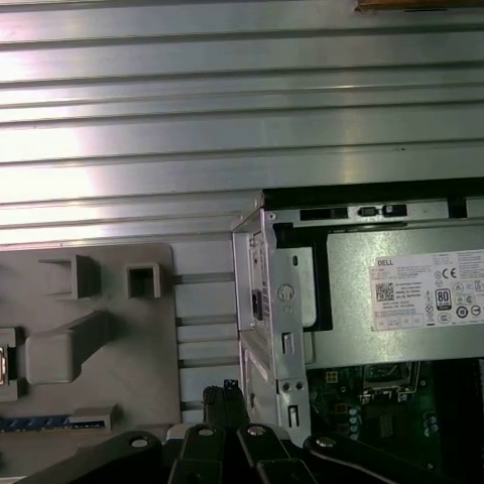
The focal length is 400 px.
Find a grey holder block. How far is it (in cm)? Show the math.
Position in the image: (56, 352)
Edges: (60, 326), (77, 375)
Apparent size = sqrt((77 - 60)**2 + (375 - 326)**2) = 52 px
Real size ~ 3.1 cm
Depth = focal length * real size / apparent size = 400 * 3.1 / 52 = 23.8 cm
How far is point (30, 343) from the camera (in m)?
0.234
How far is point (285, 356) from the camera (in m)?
0.211
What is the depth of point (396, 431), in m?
0.360
